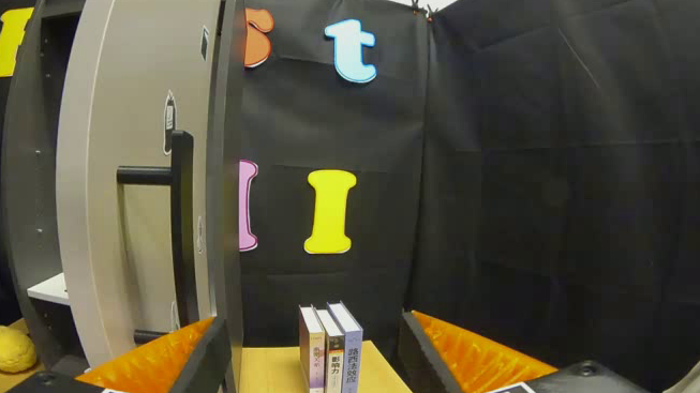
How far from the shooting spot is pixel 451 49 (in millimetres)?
1009

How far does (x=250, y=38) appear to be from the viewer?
2.880 ft

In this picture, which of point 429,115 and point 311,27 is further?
point 429,115

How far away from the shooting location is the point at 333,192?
40.28 inches

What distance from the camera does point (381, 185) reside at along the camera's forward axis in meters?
1.076

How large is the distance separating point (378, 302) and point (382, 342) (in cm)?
18.2

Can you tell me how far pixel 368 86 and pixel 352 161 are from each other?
27.9 cm

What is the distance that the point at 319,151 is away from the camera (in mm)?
996

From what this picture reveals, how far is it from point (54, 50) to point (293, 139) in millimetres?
689

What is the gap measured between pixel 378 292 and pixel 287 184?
505 mm

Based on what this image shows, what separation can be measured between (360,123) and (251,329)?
795 millimetres

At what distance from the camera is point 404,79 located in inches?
42.60

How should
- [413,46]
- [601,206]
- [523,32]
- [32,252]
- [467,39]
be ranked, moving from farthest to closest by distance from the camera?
[413,46] → [467,39] → [523,32] → [601,206] → [32,252]

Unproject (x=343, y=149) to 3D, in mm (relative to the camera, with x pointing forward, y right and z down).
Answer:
(1022, -18, -160)

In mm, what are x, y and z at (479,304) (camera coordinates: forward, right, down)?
(887, 370, 351)

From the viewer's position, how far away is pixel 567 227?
2.179 feet

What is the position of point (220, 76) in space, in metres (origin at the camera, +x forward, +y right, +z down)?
(0.391, -0.164, -0.172)

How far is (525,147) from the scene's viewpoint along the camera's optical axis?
777mm

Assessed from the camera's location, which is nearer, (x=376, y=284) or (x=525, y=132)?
(x=525, y=132)

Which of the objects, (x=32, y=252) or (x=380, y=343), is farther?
(x=380, y=343)

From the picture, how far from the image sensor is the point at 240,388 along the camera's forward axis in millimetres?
608

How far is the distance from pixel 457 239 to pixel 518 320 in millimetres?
339

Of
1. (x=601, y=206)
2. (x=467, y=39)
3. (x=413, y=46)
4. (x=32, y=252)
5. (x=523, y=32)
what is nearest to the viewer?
(x=32, y=252)
